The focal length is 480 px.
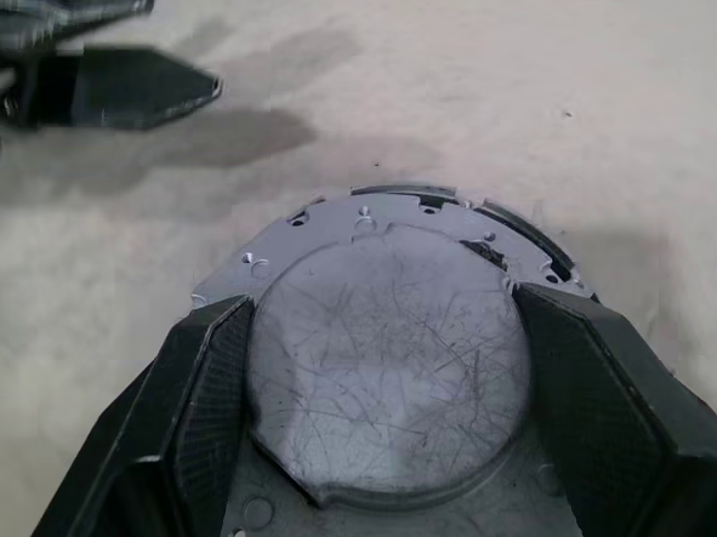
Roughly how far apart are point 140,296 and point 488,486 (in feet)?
0.41

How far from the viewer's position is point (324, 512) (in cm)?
8.1

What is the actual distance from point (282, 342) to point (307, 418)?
1.7cm

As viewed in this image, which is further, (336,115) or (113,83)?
(336,115)

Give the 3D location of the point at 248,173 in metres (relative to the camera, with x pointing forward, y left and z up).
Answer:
(0.191, 0.045, 0.038)

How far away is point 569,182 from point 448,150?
4.4cm

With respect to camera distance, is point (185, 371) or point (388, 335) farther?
point (388, 335)

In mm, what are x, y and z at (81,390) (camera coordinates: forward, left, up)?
(141, 83, -37)

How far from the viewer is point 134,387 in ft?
0.22

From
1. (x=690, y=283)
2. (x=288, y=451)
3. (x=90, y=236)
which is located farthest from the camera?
(x=90, y=236)

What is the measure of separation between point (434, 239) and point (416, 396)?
0.04 meters

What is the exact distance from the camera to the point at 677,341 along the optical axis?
0.12 m

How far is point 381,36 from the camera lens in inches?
8.99

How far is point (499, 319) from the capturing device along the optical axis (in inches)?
3.91

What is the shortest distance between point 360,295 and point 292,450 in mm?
35

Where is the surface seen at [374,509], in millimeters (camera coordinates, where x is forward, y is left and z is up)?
(81, -3, -41)

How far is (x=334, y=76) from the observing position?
21.8 centimetres

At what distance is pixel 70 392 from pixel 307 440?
0.10 meters

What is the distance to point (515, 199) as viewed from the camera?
160 mm

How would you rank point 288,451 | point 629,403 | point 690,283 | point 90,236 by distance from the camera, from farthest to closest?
point 90,236 → point 690,283 → point 288,451 → point 629,403

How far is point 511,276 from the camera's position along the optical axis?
0.11 meters

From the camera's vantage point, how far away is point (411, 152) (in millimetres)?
182

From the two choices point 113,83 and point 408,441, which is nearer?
point 408,441
